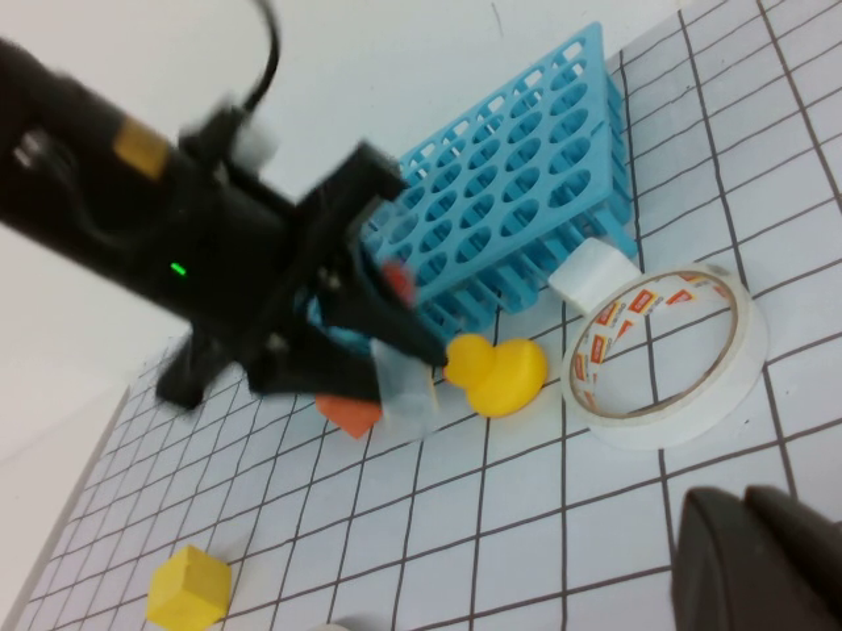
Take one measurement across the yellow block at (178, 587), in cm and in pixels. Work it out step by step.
Real size ≈ 4.7 cm
Opposite edges: (150, 584), (230, 594)
Size in pixels = sqrt((230 - 150)^2 + (594 - 584)^2) = 81 px
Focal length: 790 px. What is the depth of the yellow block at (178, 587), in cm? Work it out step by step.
Distance from the camera = focal length * real size / size in pixels = 790 * 4.7 / 81 = 45.8 cm
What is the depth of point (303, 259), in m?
0.305
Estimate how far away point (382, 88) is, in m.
0.637
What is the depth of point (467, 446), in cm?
42.2
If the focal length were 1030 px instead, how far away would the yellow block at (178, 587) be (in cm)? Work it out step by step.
Distance from the camera = focal length * real size / size in pixels = 1030 * 4.7 / 81 = 59.8 cm
